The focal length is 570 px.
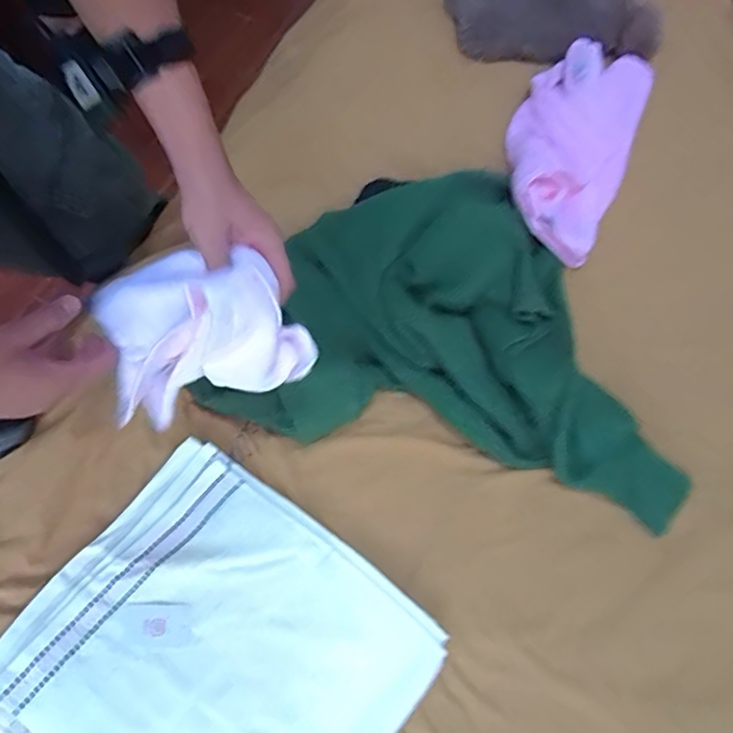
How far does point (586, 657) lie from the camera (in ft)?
1.88

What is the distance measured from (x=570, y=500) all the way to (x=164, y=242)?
630 mm

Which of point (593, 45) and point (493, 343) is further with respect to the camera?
point (593, 45)

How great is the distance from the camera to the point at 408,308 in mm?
684

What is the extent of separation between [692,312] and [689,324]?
0.063 feet

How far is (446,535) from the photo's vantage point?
0.64 metres

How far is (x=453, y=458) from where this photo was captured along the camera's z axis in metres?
0.67

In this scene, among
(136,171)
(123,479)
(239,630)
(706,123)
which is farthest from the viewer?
(706,123)

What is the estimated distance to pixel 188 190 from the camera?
47.6cm

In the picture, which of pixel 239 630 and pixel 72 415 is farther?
pixel 72 415

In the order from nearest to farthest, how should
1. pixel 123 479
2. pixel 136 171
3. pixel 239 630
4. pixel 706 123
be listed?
1. pixel 239 630
2. pixel 123 479
3. pixel 136 171
4. pixel 706 123

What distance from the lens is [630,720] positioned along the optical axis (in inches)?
21.52

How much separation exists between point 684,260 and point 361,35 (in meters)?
0.60

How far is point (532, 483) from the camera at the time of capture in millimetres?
647

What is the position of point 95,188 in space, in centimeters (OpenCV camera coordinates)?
(-30.4, -20.0, 63.8)

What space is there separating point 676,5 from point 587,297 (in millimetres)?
448

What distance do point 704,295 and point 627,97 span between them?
0.31 meters

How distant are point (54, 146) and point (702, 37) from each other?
0.90 meters

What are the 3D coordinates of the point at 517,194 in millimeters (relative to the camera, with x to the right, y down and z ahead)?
(195, -221, 733)

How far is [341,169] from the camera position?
0.89 m

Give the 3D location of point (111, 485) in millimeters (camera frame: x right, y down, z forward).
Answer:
(-289, 135, 644)

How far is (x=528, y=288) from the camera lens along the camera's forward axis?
694 millimetres

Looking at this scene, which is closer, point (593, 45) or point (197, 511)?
point (197, 511)
